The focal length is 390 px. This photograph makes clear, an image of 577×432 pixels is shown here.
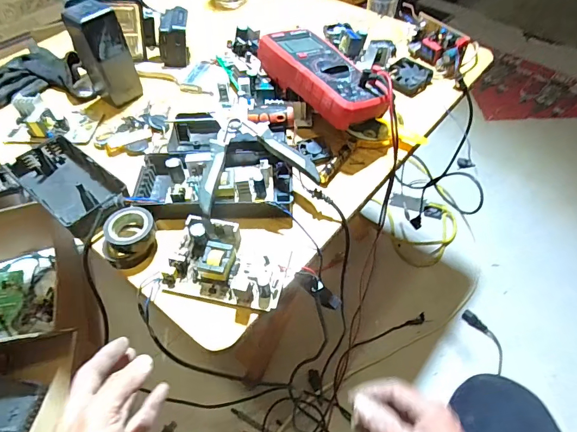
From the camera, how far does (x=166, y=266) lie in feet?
1.309

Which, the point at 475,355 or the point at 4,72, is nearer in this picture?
the point at 4,72

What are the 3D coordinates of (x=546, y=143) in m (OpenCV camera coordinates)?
(0.846, -0.238, 1.277)

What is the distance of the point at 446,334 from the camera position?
0.912 m

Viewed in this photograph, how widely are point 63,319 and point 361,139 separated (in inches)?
25.82

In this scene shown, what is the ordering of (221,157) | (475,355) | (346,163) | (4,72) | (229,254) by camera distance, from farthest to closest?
1. (475,355)
2. (4,72)
3. (346,163)
4. (221,157)
5. (229,254)

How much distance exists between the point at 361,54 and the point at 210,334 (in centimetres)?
47.1

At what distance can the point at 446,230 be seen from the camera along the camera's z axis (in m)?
1.103

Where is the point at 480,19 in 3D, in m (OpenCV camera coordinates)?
(0.810, -0.830, 1.645)

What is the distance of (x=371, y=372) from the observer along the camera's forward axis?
87.4 cm

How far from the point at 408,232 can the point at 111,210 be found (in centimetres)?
85.4

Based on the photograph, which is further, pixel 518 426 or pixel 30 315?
pixel 30 315

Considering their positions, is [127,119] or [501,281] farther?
[501,281]

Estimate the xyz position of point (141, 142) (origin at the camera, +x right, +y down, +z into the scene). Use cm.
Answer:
(-19.9, -10.0, 52.8)

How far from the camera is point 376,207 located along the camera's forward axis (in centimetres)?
109.6

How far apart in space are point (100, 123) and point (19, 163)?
119mm

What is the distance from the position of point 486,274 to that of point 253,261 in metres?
0.812

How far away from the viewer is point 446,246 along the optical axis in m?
1.080

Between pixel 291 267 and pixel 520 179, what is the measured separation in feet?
3.617

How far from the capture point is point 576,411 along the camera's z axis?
81.7 cm

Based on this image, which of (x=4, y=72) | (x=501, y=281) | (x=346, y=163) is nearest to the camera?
(x=346, y=163)

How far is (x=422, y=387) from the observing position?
83.6 cm

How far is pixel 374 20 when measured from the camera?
0.719m
